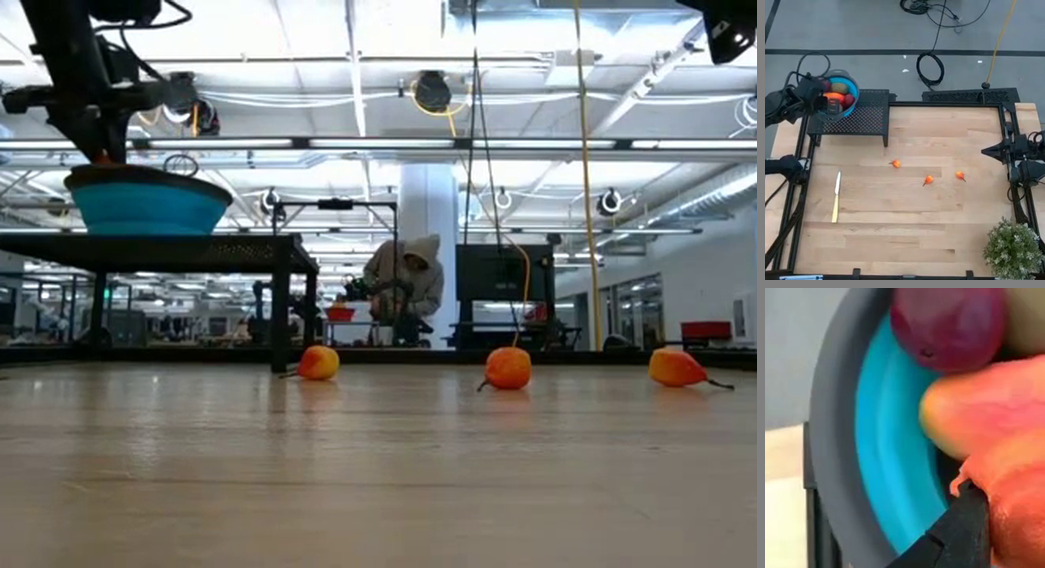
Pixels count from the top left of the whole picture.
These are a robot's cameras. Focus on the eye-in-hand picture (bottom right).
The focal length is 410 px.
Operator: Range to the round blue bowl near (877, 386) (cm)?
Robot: 17.0 centimetres
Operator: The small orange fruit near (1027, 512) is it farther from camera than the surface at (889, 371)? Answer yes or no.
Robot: No
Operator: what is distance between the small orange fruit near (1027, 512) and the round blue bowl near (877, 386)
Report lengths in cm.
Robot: 9.7 centimetres
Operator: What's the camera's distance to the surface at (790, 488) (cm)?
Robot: 38.6 centimetres
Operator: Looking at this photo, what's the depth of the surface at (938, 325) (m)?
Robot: 0.152 metres
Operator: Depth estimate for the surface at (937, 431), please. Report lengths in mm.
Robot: 171 millimetres
